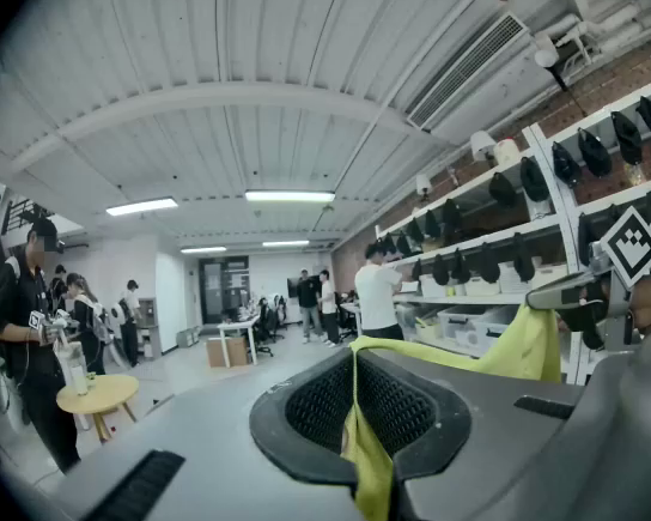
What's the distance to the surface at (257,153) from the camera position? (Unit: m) 2.003 m, roughly.
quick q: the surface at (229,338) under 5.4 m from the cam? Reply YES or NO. YES
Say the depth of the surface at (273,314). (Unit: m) 3.517 m from the camera.
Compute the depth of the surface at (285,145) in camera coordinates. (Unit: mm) 1924 mm from the camera.
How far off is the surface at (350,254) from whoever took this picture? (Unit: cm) It's 511.5 cm away.
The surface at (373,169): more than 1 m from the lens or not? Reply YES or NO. YES
